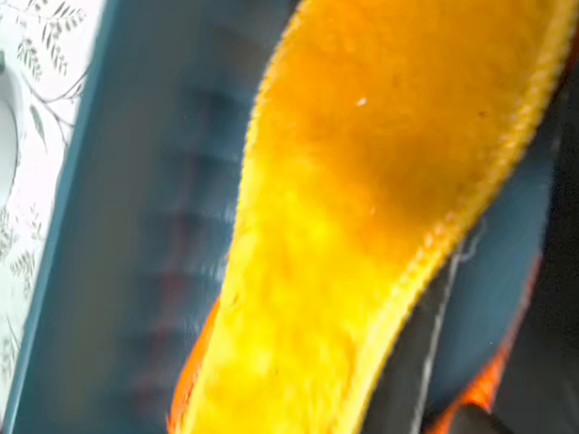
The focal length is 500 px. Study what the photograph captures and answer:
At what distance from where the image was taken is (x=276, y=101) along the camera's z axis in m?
0.152

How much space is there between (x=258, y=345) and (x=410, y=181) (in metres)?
0.063

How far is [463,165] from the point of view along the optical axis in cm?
12.2

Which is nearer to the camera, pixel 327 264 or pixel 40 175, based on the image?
pixel 327 264

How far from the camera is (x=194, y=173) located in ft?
0.617

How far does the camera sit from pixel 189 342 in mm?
206

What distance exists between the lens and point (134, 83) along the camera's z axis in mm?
159

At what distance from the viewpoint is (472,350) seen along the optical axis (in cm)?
14.7

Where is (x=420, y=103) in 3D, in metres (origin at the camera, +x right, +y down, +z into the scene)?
(0.032, -0.027, 0.127)

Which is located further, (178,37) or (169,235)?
(169,235)

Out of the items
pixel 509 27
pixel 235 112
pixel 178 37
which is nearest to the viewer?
pixel 509 27

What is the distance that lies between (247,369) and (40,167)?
212 millimetres

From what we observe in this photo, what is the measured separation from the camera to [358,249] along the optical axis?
0.134m

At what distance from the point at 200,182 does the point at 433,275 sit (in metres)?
0.096

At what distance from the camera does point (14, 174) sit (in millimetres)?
312

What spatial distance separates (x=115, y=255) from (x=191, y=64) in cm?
6.9

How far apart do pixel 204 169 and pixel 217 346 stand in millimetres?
61

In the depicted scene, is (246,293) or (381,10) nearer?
(381,10)

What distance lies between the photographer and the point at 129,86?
0.159 meters

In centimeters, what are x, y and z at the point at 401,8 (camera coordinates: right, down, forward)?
(2.9, -5.2, 13.2)

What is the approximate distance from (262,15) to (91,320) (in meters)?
0.120

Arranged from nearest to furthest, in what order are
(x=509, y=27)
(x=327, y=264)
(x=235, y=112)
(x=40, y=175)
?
1. (x=509, y=27)
2. (x=327, y=264)
3. (x=235, y=112)
4. (x=40, y=175)

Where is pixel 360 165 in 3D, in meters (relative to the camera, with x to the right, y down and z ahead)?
(0.018, -0.013, 0.134)
